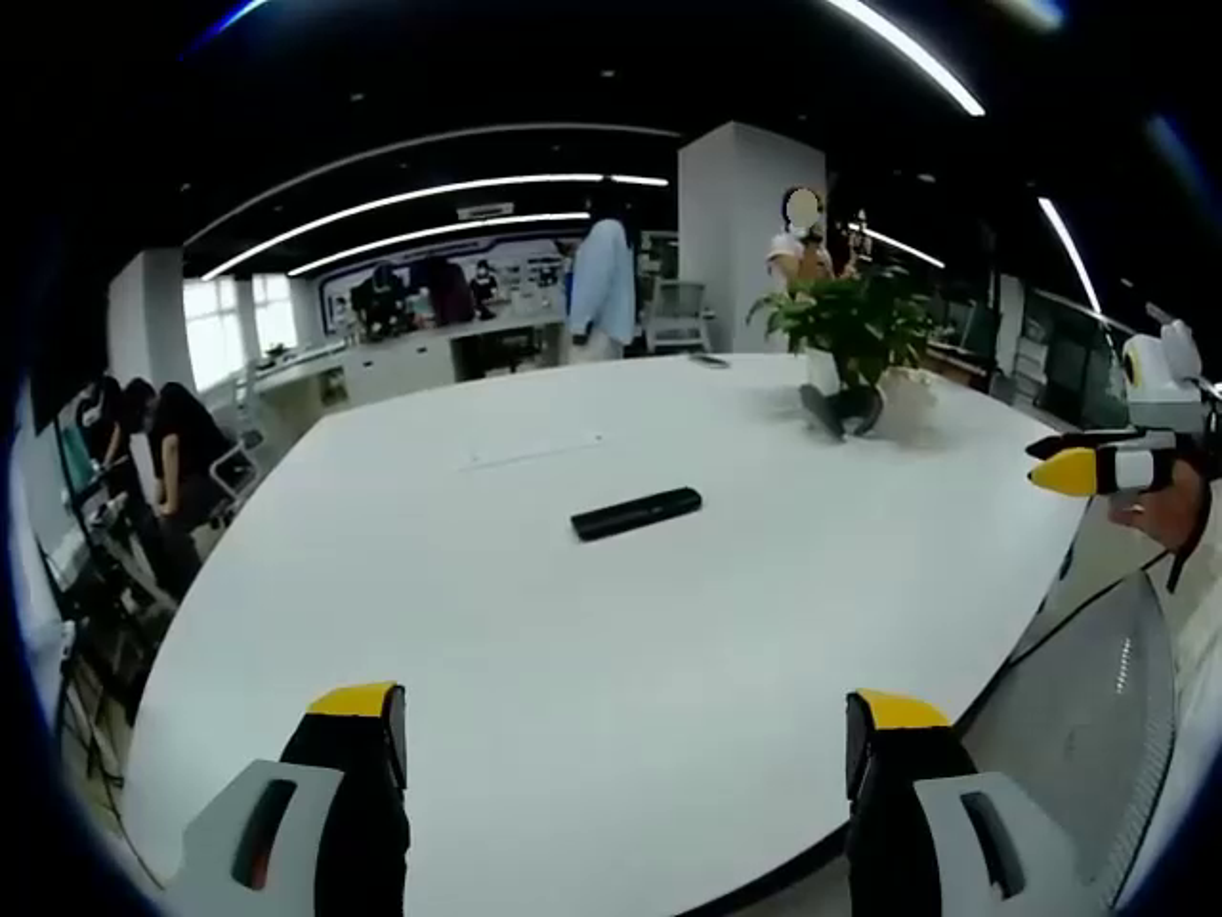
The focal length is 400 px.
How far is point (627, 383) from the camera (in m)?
0.927
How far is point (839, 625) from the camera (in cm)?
29.5
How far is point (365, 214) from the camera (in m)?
2.927
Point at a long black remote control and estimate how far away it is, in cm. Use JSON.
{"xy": [600, 524], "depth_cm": 42.1}
